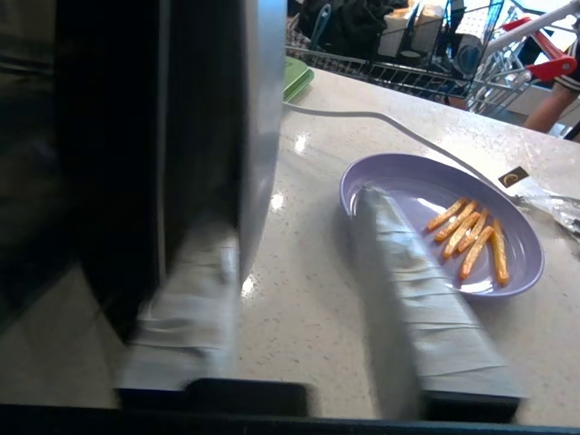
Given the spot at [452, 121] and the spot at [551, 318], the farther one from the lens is the spot at [452, 121].
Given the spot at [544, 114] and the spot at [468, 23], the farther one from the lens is the spot at [544, 114].
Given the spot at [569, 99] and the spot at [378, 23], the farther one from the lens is the spot at [569, 99].
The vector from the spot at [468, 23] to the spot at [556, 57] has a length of 0.225 metres.
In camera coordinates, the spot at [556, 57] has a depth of 0.992 metres.
